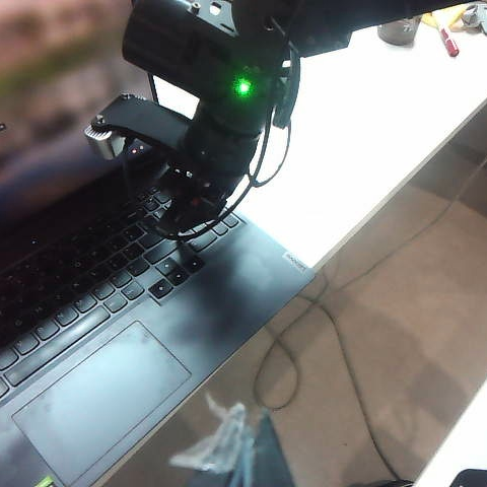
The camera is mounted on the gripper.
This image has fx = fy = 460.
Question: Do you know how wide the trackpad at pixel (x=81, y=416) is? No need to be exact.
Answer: about 7 centimetres

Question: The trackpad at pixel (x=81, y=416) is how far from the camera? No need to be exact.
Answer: about 37 centimetres

